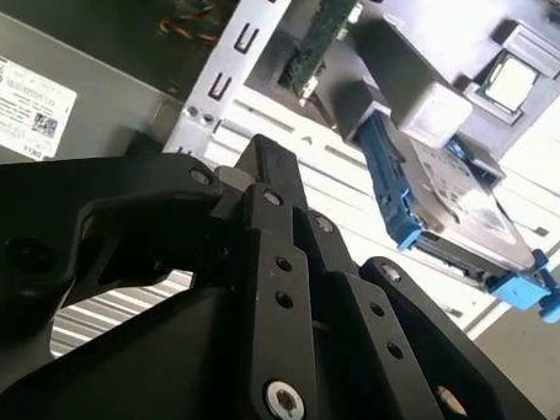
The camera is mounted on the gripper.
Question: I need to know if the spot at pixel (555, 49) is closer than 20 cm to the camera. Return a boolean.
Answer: False

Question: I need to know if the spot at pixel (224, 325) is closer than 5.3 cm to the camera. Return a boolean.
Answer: False

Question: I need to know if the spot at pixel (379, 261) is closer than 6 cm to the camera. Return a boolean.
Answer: False

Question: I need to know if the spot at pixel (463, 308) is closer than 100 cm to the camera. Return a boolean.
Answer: True

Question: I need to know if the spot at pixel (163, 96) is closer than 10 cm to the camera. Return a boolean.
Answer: False

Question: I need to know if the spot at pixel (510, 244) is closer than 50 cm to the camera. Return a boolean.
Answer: True

